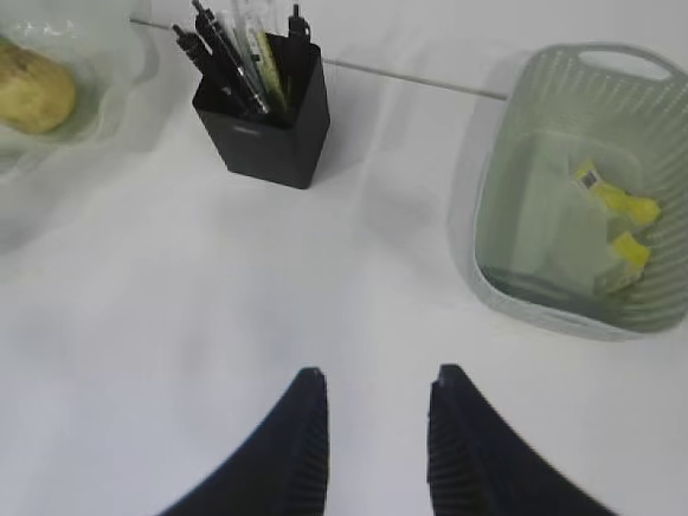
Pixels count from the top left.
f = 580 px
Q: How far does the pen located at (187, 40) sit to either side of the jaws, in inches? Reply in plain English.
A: 4.7 inches to the left, more or less.
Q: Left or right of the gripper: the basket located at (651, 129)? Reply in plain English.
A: The answer is right.
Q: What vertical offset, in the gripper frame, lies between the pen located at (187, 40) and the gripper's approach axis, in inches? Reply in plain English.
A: Moving 1.8 inches up aligns it.
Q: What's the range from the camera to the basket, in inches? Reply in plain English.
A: It's about 18.7 inches away.
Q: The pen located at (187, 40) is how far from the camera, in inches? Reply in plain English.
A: 15.5 inches.
